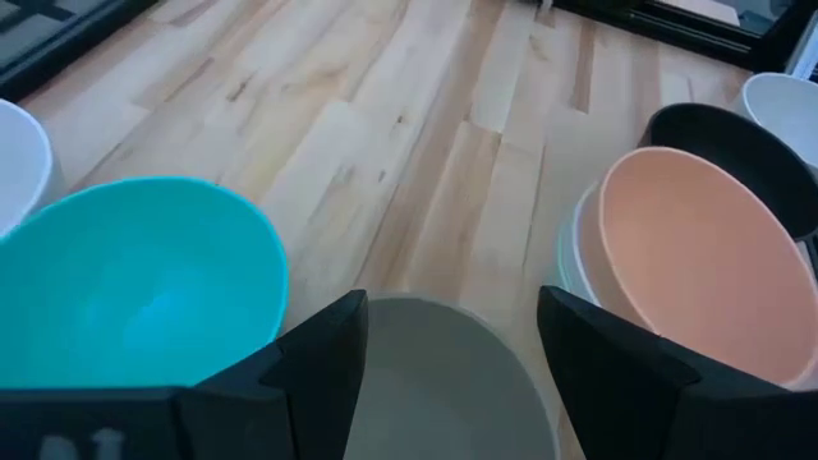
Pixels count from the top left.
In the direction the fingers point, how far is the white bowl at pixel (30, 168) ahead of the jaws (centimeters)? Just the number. 16.8
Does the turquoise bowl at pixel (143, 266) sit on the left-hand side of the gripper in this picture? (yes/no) yes
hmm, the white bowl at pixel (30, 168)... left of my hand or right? left
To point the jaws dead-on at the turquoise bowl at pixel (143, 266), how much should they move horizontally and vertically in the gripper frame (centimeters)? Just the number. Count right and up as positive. [-18.2, -5.3]
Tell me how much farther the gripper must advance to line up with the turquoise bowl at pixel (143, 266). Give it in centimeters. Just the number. 14.1
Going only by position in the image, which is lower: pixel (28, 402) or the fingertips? pixel (28, 402)
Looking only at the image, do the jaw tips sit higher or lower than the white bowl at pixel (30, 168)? lower
